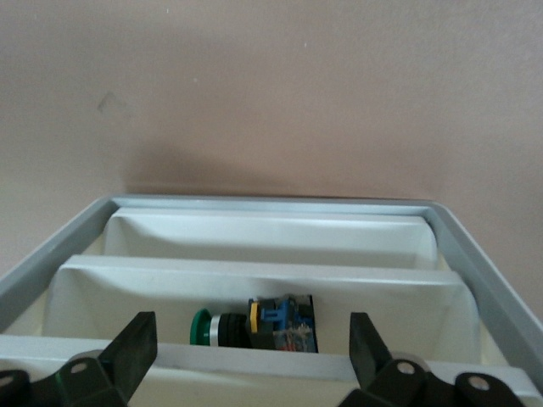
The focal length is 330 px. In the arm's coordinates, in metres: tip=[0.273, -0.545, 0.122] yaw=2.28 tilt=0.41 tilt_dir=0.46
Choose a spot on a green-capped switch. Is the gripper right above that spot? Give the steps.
Green-capped switch: at (254, 327)
Where the gripper would land: (253, 331)
Offset right in the image ≈ -0.004 m
Offset up in the image ≈ -0.020 m
Image right, in the arm's axes = (cos(yaw), sin(yaw)) = (cos(2.28), sin(2.28)) = (-0.651, 0.759)
Image up, in the arm's axes = (-sin(yaw), cos(yaw)) = (-0.759, -0.651)
Move = offset right × image right + offset up × image up = -0.004 × (-0.651, 0.759) + (-0.020) × (-0.759, -0.651) = (0.018, 0.010) m
Target = tip + move = (0.273, -0.545) + (0.018, 0.010) = (0.291, -0.535) m
Length of the move = √(0.018² + 0.010²) = 0.021 m
Lined up (within 0.02 m)? 0.021 ≥ 0.02, so no
